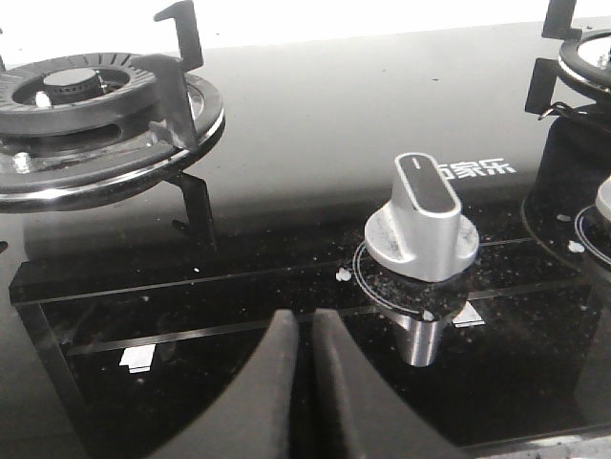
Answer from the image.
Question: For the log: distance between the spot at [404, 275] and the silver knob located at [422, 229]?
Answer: About 0.028 meters.

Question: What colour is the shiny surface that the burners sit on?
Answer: The shiny surface is black.

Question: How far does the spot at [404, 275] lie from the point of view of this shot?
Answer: About 0.181 meters.

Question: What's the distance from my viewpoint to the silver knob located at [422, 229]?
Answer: About 0.160 meters.

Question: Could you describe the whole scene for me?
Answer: This is a close view of a glossy black gas stovetop with a burner at the upper left and part of another at the upper right. A silver control knob stands towards the right, near some white lettering, and part of a second knob shows at the right edge. Dark, blurry gripper fingers reach in from the bottom of the photo.

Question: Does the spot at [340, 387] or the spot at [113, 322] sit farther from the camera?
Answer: The spot at [113, 322].

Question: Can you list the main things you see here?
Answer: Gas burners, control knobs, a glossy stovetop, dark gripper fingers

